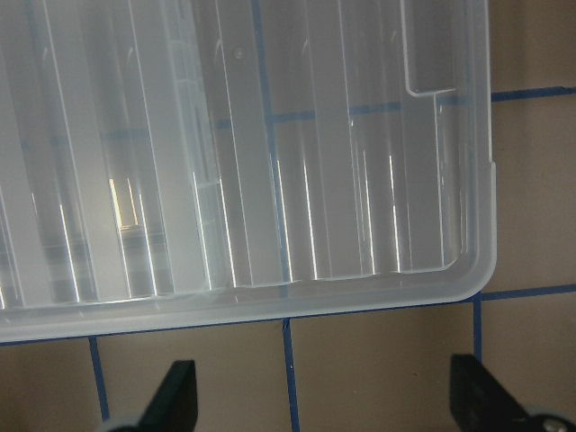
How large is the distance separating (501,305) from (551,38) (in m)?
0.32

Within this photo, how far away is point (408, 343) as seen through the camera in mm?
532

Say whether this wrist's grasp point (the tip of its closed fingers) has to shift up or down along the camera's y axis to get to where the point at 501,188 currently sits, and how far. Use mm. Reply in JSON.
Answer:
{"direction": "up", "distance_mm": 90}

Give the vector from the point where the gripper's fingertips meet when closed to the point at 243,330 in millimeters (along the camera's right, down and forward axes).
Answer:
(-70, 87, 367)

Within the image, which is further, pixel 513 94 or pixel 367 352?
pixel 367 352

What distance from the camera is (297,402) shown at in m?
0.54

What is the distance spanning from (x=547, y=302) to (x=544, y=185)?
0.487 ft

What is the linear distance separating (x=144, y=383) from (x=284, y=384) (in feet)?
0.59

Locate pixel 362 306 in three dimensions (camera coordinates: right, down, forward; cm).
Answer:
(5.8, 7.2, 33.5)

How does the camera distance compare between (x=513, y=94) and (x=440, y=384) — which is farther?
(x=440, y=384)

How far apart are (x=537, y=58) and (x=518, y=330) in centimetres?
33.0

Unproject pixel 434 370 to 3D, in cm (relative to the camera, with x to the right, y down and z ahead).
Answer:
(18.6, 19.9, 53.8)

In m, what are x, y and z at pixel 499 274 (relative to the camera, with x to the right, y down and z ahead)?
(0.260, 0.073, 0.517)

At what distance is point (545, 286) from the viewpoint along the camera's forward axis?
20.47 inches

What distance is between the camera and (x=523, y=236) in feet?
1.67

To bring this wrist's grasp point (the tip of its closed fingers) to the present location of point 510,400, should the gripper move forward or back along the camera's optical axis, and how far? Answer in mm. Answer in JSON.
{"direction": "back", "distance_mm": 47}

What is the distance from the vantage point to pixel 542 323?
1.732ft

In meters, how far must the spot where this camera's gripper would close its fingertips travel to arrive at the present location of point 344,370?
0.41

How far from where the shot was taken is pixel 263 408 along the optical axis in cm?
54.6

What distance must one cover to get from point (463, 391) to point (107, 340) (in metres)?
0.49

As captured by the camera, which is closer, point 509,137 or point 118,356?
point 509,137

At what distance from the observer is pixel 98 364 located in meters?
0.53

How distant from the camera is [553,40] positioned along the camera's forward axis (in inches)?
18.48

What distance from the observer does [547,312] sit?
526mm

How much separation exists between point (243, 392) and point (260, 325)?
0.10m
